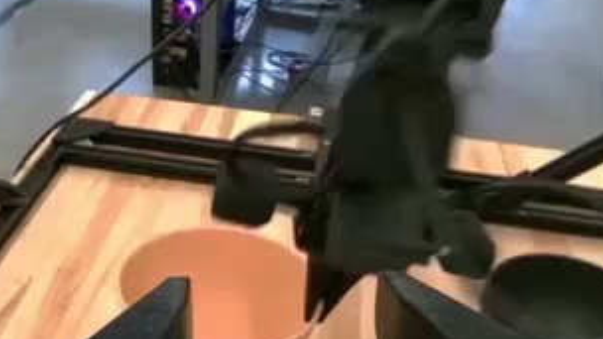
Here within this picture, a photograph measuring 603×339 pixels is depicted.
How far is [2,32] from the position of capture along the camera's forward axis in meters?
3.260

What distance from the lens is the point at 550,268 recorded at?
59.2 centimetres

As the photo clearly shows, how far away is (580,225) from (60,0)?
3627mm

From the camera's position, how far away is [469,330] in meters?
0.084

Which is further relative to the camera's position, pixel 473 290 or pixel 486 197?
pixel 486 197

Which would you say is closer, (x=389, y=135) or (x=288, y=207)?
(x=389, y=135)

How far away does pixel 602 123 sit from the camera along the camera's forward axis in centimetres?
294.9

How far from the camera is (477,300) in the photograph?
64.0 centimetres

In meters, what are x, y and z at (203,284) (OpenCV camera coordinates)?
(-0.080, 0.093, 0.510)

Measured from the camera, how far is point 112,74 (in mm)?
2971

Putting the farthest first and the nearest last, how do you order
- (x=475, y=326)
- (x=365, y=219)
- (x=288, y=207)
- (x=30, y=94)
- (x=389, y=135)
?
(x=30, y=94)
(x=288, y=207)
(x=365, y=219)
(x=389, y=135)
(x=475, y=326)

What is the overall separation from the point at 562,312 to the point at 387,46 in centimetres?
38.6

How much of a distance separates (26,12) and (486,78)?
8.248 feet

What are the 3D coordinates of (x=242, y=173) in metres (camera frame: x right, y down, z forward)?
(-0.038, 0.003, 0.409)

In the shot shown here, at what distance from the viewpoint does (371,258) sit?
1.189ft

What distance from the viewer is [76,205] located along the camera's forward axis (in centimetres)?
69.1

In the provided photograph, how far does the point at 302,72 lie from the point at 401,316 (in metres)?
2.658

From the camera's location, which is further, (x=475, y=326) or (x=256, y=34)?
(x=256, y=34)

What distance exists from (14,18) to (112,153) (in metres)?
3.107

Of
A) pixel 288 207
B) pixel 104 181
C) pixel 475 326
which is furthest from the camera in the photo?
pixel 104 181

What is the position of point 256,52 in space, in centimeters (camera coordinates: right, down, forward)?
(-21.3, -53.2, 294.8)

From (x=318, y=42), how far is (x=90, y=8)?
4.873ft

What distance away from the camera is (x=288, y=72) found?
2806 millimetres
